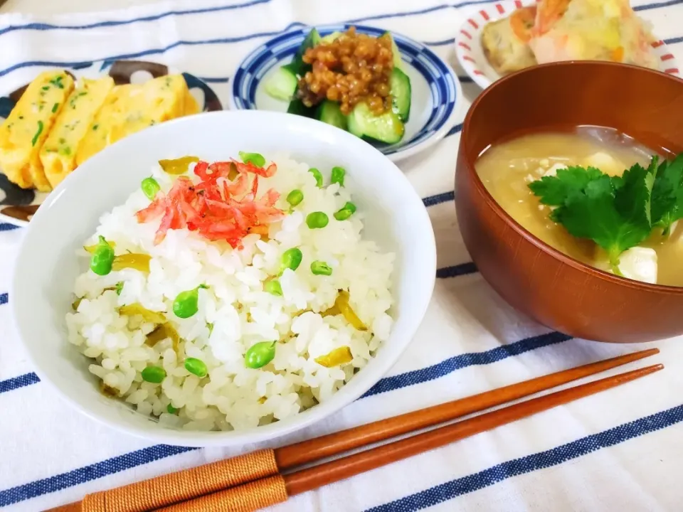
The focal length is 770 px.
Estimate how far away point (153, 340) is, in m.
0.227
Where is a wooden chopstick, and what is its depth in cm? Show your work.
Position in the image: (437, 414)
Edges: (277, 459), (659, 351)
Span in the image = √((659 - 277)² + (459 - 351)²) = 397 px
Physical span ≈ 11.7 cm
Distance = focal length × physical span / span in the image = 770 × 11.7 / 397 = 22.7 cm
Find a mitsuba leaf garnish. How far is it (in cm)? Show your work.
Position in the image: (601, 206)
Edges: (530, 186), (651, 219)
Span in the image = √((651 - 530)² + (219 - 186)²) = 125 px
Physical span ≈ 3.8 cm
Distance = focal length × physical span / span in the image = 770 × 3.8 / 125 = 23.4 cm
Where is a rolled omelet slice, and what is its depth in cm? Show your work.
Position in the image: (72, 127)
Edges: (48, 180), (107, 76)
Span in the image = √((107 - 48)² + (180 - 76)²) = 120 px
Physical span ≈ 4.6 cm
Distance = focal length × physical span / span in the image = 770 × 4.6 / 120 = 29.5 cm
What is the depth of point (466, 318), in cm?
25.5
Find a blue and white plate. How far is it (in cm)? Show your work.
Position in the image: (418, 68)
Edges: (239, 66), (461, 102)
Span in the image = √((461 - 239)² + (102 - 66)²) = 225 px
Physical span ≈ 9.6 cm
Distance = focal length × physical span / span in the image = 770 × 9.6 / 225 = 32.9 cm
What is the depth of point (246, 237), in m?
0.230
